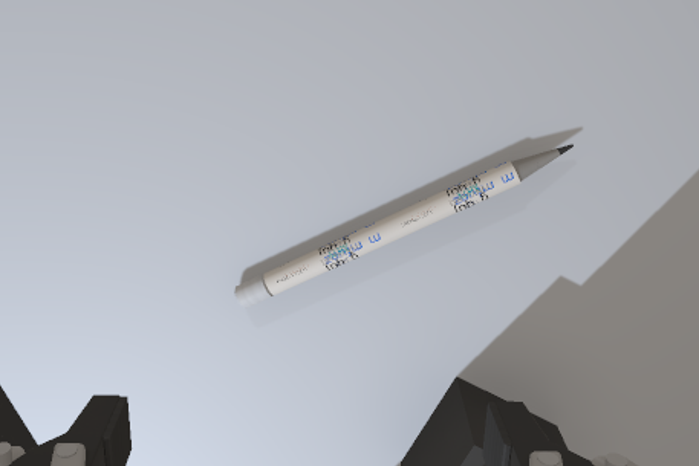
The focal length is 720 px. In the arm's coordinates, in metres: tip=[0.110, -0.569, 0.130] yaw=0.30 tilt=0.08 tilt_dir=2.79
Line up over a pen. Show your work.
Pen: pixel (393, 226)
Going straight down, the gripper lands at: (323, 282)
Gap right in the image ≈ 0.025 m
Gap up in the image ≈ 0.028 m
Image right, in the arm's axes = (cos(yaw), sin(yaw)) = (cos(0.30), sin(0.30)) = (0.955, 0.296)
Image up, in the arm's axes = (-sin(yaw), cos(yaw)) = (-0.296, 0.955)
Move = gap right · image right + gap up · image up = 0.025 · (0.955, 0.296) + 0.028 · (-0.296, 0.955) = (0.016, 0.034) m
Goal = tip + move = (0.110, -0.569) + (0.016, 0.034) = (0.126, -0.535) m
Distance to move = √(0.016² + 0.034²) = 0.038 m
Already lined up (within 0.02 m)? 0.038 ≥ 0.02, so no
